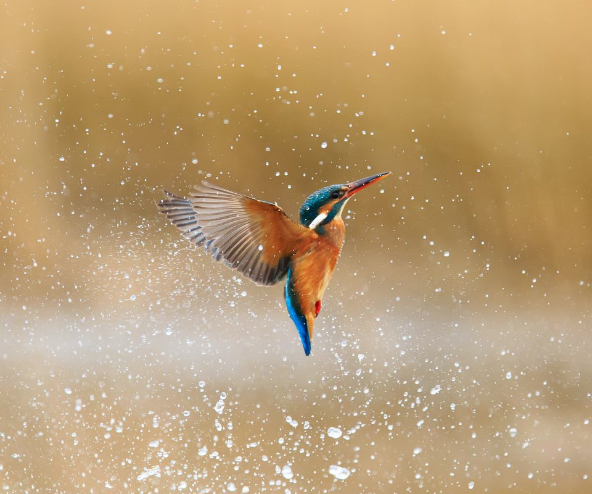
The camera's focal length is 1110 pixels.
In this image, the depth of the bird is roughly 821 millimeters.
